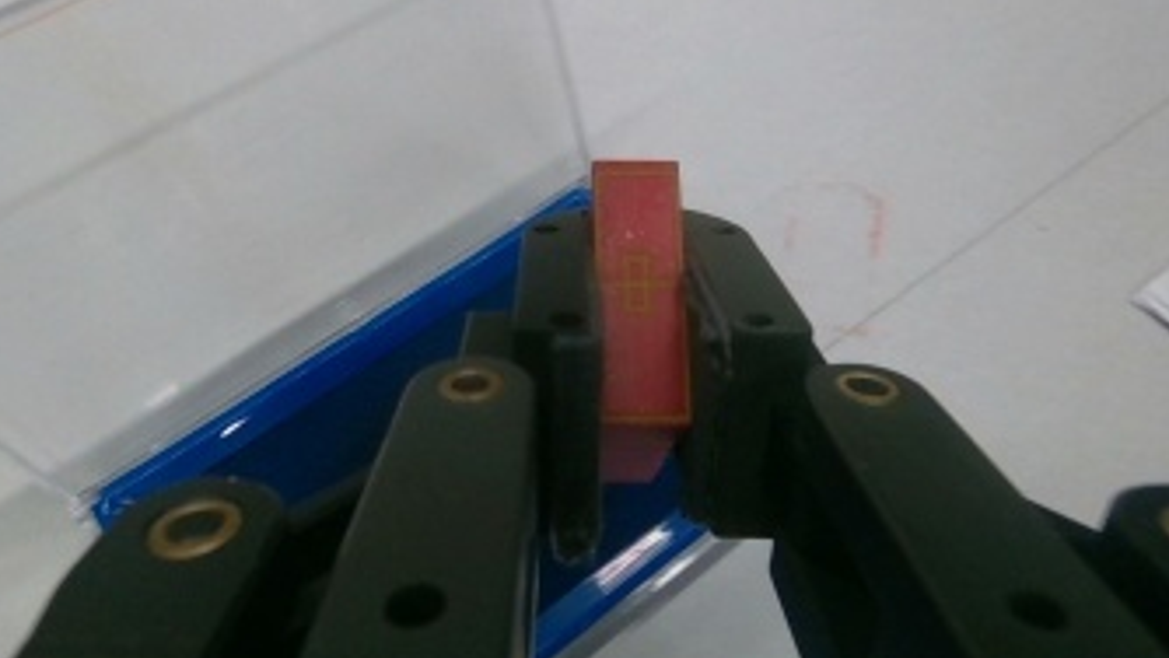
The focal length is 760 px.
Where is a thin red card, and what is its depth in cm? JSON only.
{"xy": [638, 302], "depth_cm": 10.1}
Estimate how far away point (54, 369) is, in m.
0.18
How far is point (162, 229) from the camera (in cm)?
20.0
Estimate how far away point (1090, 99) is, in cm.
22.0
